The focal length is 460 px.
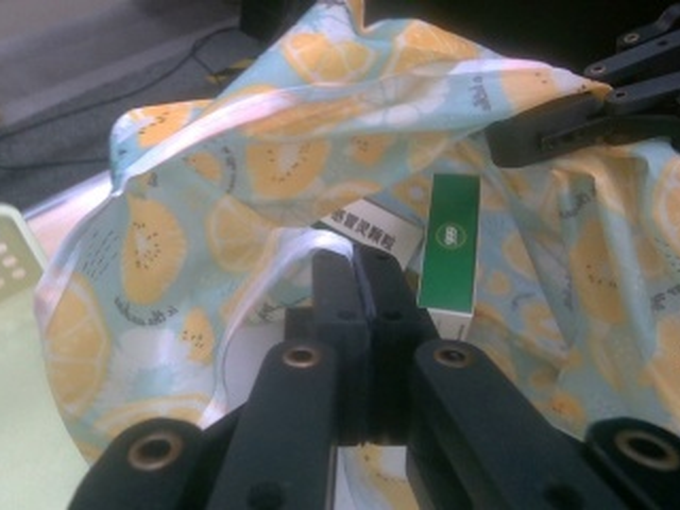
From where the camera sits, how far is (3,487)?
0.27 meters

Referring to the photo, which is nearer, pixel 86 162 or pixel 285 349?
pixel 285 349

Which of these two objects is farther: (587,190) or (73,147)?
(73,147)

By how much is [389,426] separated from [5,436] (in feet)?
1.05

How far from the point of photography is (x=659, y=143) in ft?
0.59

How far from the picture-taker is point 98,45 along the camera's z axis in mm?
1571

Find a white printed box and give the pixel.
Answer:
(370, 226)

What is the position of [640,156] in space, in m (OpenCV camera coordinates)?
(0.110, -0.036, 0.177)

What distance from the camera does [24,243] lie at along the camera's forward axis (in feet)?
1.03

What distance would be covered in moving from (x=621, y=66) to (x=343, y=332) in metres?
0.18

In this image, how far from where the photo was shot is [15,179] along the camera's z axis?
3.941 feet

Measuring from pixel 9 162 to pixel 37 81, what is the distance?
14.26 inches

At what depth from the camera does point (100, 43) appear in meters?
1.58

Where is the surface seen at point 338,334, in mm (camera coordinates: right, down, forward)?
(0, 13, 77)

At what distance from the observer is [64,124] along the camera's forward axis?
134.1cm

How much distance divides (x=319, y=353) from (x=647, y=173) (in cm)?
16.1

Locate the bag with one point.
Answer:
[207, 202]

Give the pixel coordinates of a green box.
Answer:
(451, 243)

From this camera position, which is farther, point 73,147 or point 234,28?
point 234,28

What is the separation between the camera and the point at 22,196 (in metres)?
1.18
